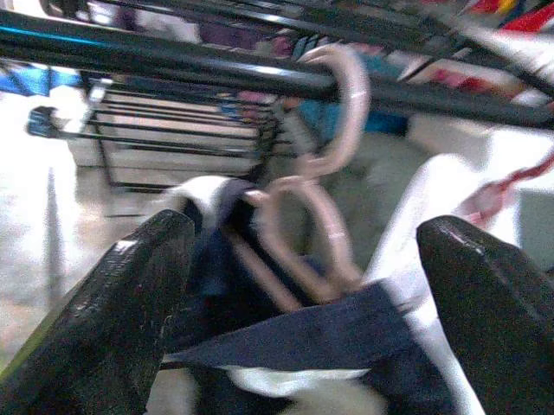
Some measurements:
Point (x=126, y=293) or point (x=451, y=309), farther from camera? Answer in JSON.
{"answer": "point (x=451, y=309)"}
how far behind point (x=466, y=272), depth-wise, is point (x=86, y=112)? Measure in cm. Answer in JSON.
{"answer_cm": 63.9}
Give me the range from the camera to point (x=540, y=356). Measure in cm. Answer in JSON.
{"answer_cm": 6.1}
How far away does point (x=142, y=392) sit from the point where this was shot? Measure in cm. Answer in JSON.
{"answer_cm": 7.5}
